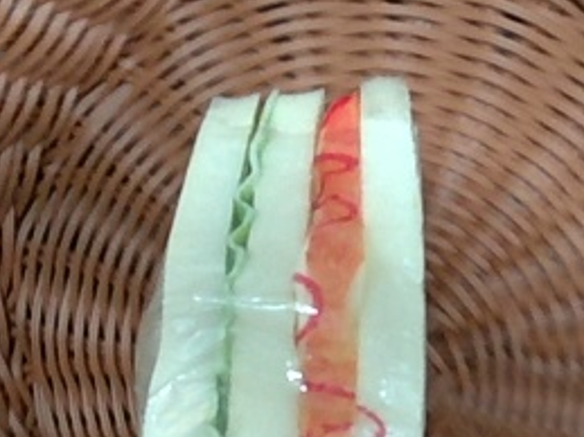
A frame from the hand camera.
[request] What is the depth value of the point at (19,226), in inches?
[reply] 10.3 in or so.
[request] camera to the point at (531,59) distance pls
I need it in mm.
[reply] About 237 mm.
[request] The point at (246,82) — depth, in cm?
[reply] Maybe 24.7 cm.
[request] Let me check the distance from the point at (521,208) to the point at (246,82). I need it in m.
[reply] It comes to 0.083 m.
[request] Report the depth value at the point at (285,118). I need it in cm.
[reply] About 18.3 cm from the camera.
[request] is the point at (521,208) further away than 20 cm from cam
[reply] Yes
